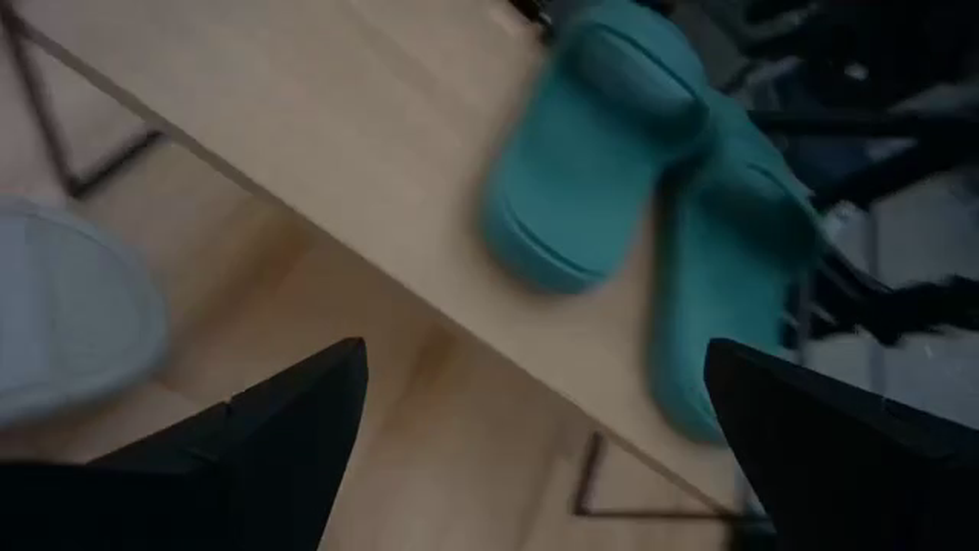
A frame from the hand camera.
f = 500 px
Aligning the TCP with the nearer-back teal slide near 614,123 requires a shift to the right.
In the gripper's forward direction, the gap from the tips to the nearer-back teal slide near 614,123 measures 21.3 cm.
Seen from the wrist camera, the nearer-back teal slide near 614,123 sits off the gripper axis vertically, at 4.3 cm up.
